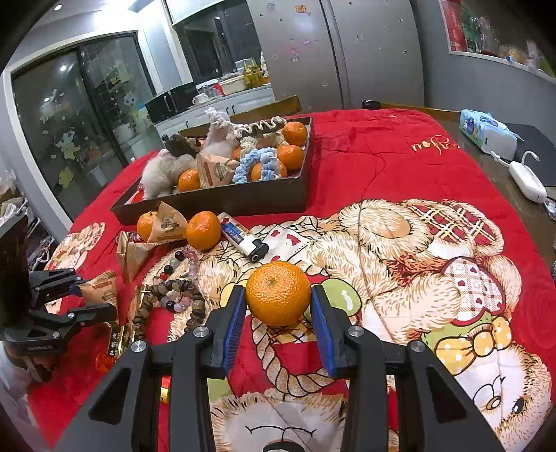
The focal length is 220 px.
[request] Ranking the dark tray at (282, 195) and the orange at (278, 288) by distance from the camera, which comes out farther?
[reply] Probably the dark tray.
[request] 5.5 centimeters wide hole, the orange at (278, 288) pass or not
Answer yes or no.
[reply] Yes.
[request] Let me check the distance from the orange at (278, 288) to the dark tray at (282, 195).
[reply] Roughly 11.2 centimeters in a straight line.
